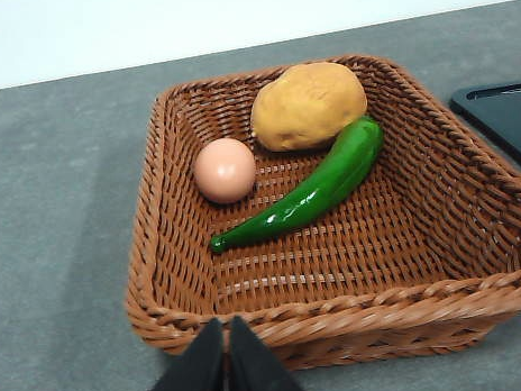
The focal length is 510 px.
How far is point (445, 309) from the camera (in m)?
0.193
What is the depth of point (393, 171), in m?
0.359
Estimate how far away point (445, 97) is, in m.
0.493
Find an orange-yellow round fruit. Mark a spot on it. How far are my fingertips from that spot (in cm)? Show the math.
Where the fingertips would meet: pixel (230, 332), depth ~ 12.3 cm
Orange-yellow round fruit: pixel (308, 107), depth ~ 37.0 cm
Forward = object depth - fingertip depth = 37.0 - 12.3 = 24.7 cm
Right of the fingertips ~ 5.8 cm
Down from the fingertips ~ -10.4 cm
Distance = sqrt(forward**2 + right**2 + down**2) = sqrt(24.7**2 + 5.8**2 + (-10.4)**2) = 27.4 cm
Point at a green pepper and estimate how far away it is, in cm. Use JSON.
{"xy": [308, 190], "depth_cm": 32.0}
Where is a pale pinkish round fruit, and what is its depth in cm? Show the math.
Location: (226, 170)
Opposite edges: (224, 138), (224, 203)
Span in pixels = 203 - 138 = 65 px
Actual span ~ 4.7 cm
Distance from the camera = focal length * actual span / span in pixels = 510 * 4.7 / 65 = 36.9 cm
